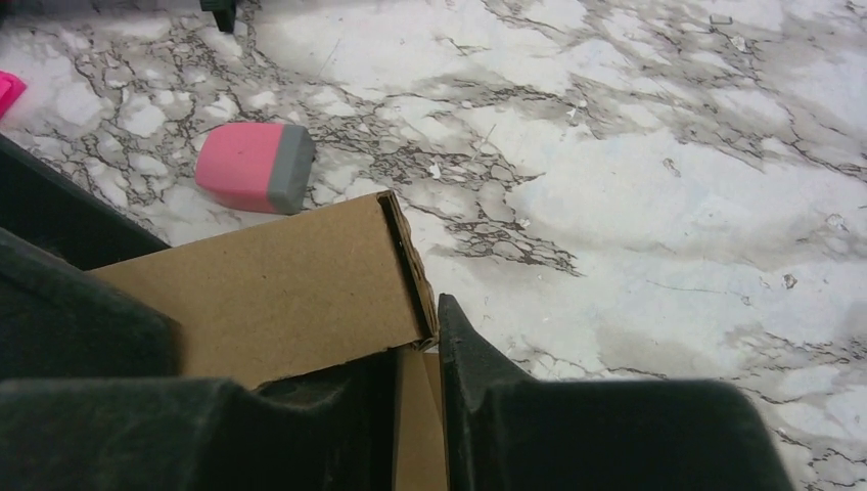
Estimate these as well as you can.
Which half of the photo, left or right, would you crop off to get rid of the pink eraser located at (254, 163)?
left
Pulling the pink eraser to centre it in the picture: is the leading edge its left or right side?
right
